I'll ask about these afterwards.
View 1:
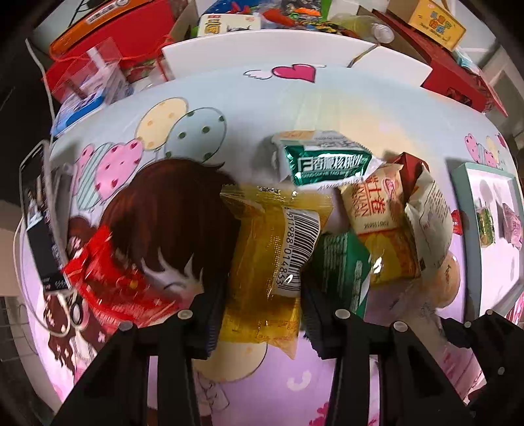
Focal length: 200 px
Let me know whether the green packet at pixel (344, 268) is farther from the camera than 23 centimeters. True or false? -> False.
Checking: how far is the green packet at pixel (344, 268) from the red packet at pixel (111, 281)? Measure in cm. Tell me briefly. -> 14.9 centimeters or so.
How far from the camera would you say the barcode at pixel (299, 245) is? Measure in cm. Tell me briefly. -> Approximately 9.7 centimeters.
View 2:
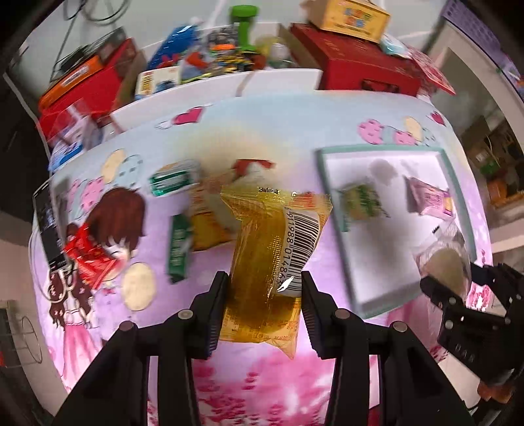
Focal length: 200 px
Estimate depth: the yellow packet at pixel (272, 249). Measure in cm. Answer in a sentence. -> The depth is 9.7 centimeters.
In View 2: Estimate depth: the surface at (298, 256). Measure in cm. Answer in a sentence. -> The camera is 9.7 centimeters from the surface at (298, 256).
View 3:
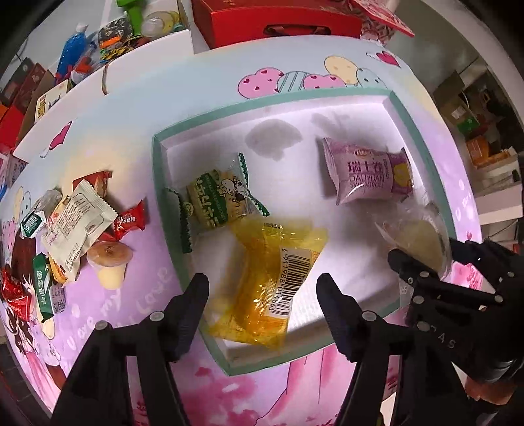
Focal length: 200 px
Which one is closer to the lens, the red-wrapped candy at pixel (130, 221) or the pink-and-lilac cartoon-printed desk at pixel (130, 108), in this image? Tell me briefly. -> Going with the red-wrapped candy.
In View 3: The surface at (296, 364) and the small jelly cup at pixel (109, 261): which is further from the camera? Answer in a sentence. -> The surface at (296, 364) is further away.
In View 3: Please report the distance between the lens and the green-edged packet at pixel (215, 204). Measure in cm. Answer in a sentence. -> I'd say 15.4 centimeters.
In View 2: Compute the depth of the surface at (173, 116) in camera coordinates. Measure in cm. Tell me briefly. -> Somewhere near 29.1 centimeters.
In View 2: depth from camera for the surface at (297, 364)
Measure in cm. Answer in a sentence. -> It's roughly 20.9 centimeters from the lens.
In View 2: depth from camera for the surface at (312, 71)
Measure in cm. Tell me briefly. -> Approximately 28.1 centimeters.
